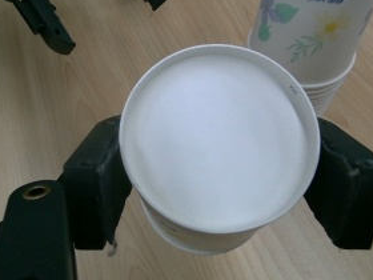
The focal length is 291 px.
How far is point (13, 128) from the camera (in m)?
0.30
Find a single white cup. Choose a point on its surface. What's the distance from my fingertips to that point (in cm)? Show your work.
Where the fingertips would meet: at (211, 136), depth: about 11.2 cm
Single white cup: at (220, 140), depth: about 8.2 cm
Forward = object depth - fingertip depth = 8.2 - 11.2 = -3.0 cm
Right of the fingertips: about 0.0 cm
Down from the fingertips: about -0.1 cm
Straight-line distance = sqrt(forward^2 + right^2 + down^2) = sqrt((-3.0)^2 + 0.0^2 + (-0.1)^2) = 3.0 cm
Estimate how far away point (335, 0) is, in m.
0.14
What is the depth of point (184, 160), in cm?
8.0
